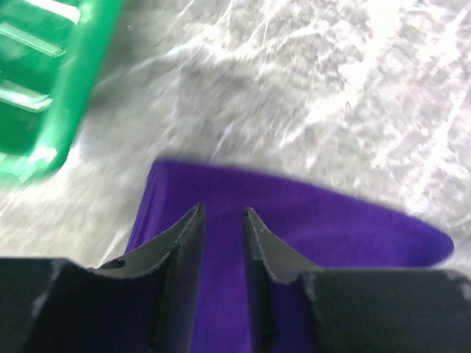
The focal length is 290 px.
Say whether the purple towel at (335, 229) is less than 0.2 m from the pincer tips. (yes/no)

yes

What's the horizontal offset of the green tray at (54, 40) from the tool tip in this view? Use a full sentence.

Relative to the jaws, the side-to-side position of the green tray at (54, 40) is 3.2 in left.

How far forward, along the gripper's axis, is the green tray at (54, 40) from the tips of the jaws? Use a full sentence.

Depth-wise, along the approach, the green tray at (54, 40) lies in front of the fingers by 2.1 in.

